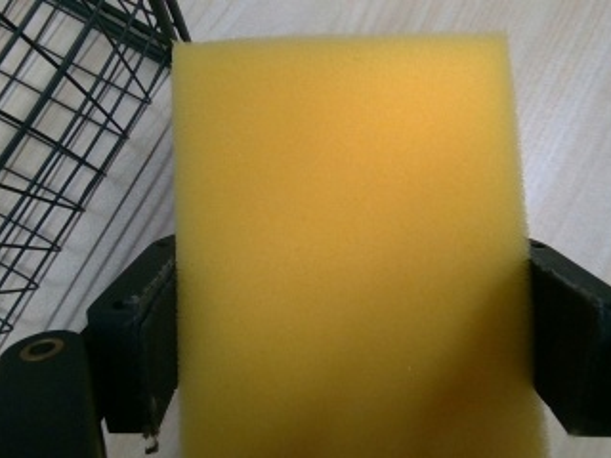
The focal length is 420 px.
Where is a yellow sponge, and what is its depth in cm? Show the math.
Position in the image: (354, 319)
Opposite edges: (178, 253), (523, 244)
Size in the image = sqrt((523 - 178)**2 + (253 - 244)**2) = 345 px
True size ~ 6.7 cm
Depth = focal length * true size / size in the image = 420 * 6.7 / 345 = 8.2 cm
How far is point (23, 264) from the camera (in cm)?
12.4
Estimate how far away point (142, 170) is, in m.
0.130
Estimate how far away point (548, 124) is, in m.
0.143
